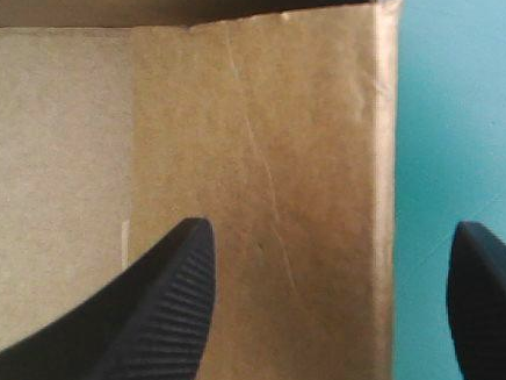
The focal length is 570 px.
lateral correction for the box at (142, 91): Left
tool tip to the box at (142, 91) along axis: 10 centimeters
